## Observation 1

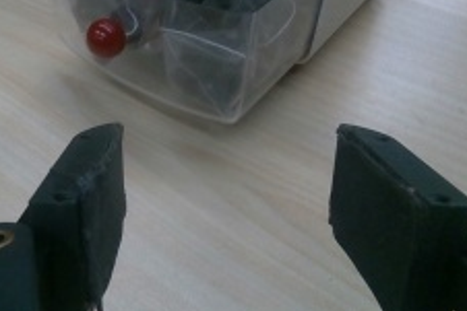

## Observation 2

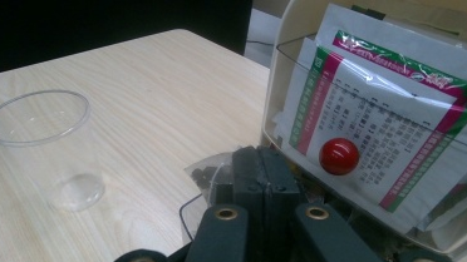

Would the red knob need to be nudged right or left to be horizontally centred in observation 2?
left

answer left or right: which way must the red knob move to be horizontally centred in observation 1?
right

